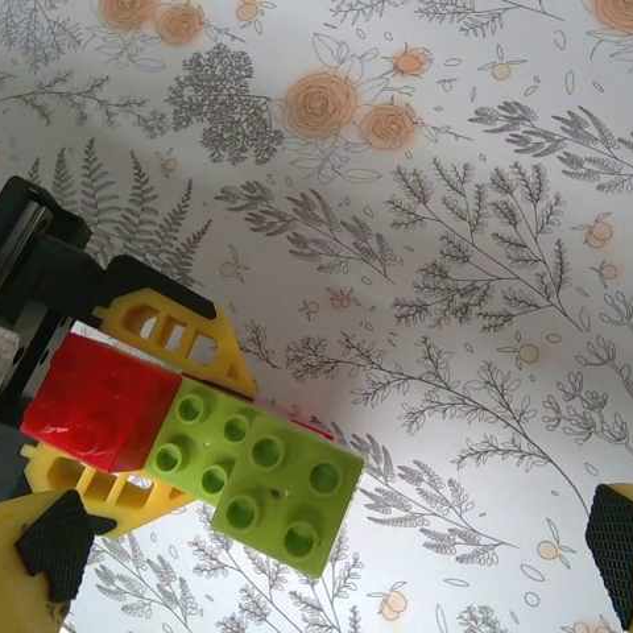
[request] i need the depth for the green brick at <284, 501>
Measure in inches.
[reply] 5.3 inches
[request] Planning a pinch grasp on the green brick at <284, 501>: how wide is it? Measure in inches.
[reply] 1.2 inches
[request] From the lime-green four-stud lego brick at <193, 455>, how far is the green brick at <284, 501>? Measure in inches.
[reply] 1.3 inches
